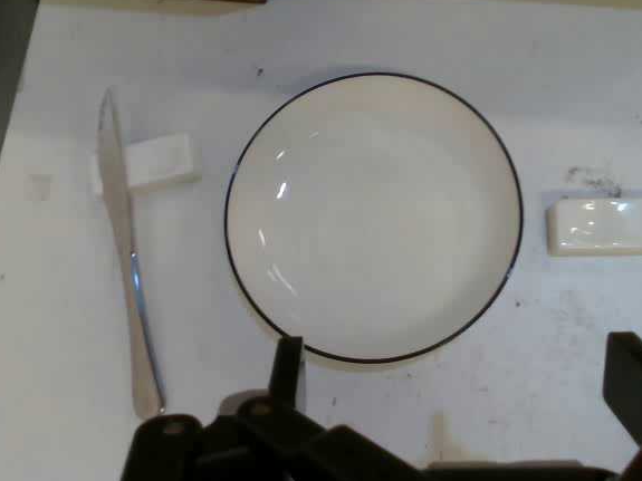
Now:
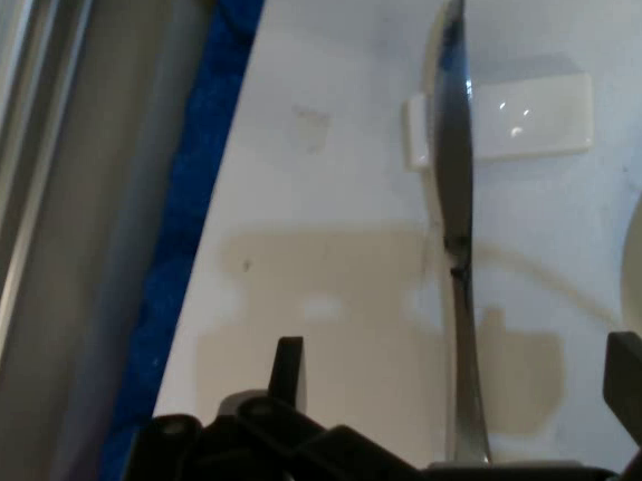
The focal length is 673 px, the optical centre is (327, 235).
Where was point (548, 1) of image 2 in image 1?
[173, 98]
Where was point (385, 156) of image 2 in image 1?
[85, 197]
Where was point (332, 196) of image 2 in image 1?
[53, 226]
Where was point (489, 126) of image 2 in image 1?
[135, 167]
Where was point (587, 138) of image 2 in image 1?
[188, 167]
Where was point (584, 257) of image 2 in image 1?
[202, 240]
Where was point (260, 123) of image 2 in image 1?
[8, 187]
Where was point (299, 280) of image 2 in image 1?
[33, 283]
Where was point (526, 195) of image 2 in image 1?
[168, 209]
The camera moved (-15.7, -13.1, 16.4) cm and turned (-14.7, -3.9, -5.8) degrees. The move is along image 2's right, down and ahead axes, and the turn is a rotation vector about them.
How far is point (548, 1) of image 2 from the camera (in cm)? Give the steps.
Match in image 1: (173, 98)
Lens distortion: small
Corrected for the turn = (173, 98) rotated by (14.7, 3.9, 5.8) degrees = (234, -107)
Parallax in x = 234 - 548 = -314 px
Pixels from centre = 234 - 327 = -93 px
Depth = (focal length × move right - pixels from centre × move ahead) / parallax = (673 × (-15.7) - (-93) × 16.4) / (-314) = (-10566.1 - (-1525.2)) / (-314) = -9040.9 / (-314) = 28.8 cm
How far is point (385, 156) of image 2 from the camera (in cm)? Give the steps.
Match in image 1: (85, 197)
Lens distortion: small
Corrected for the turn = (85, 197) rotated by (14.7, 3.9, 5.8) degrees = (138, -3)
Parallax in x = 138 - 385 = -247 px
Pixels from centre = 138 - 327 = -189 px
Depth = (focal length × move right - pixels from centre × move ahead) / parallax = (673 × (-15.7) - (-189) × 16.4) / (-247) = (-10566.1 - (-3099.6)) / (-247) = -7466.5 / (-247) = 30.2 cm
